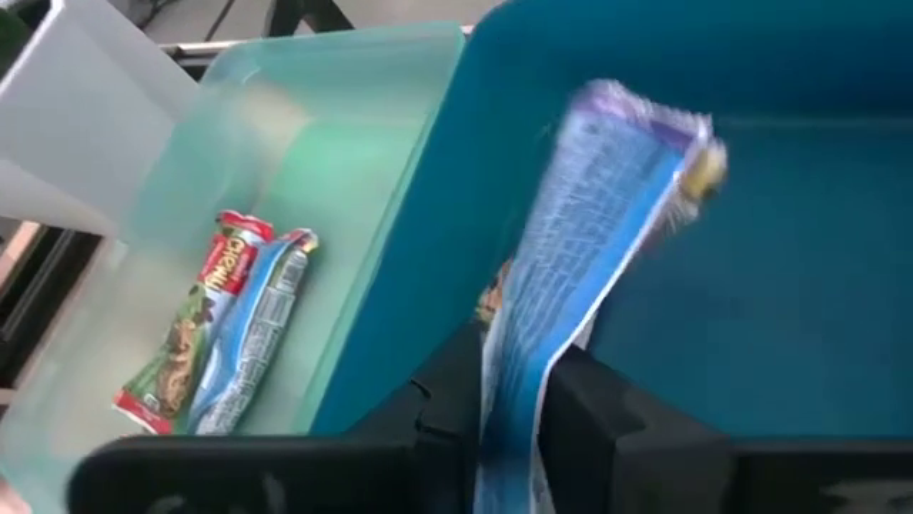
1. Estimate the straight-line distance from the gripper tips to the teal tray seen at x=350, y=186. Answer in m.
0.202 m
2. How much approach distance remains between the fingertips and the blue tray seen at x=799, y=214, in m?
0.068 m
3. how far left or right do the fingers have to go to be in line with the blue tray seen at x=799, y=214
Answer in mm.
right: 114 mm
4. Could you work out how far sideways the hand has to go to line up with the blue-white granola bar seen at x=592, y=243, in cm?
right: 1.3 cm
